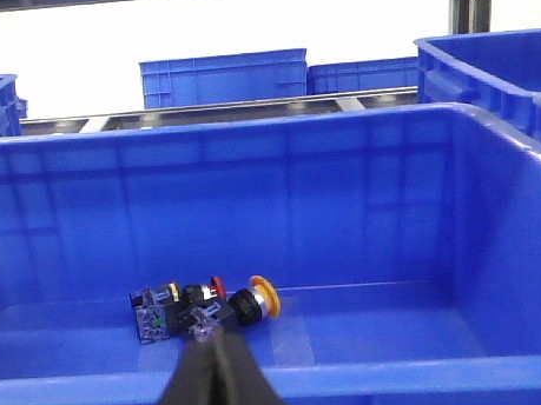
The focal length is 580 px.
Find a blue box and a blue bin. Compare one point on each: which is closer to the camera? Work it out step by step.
Blue box: at (274, 74), depth: about 152.2 cm
Blue bin: at (415, 231), depth: about 50.7 cm
Comparison: 50.7 < 152.2
Answer: blue bin
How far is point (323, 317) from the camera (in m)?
0.497
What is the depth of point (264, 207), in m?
0.500
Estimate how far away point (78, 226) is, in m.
0.511
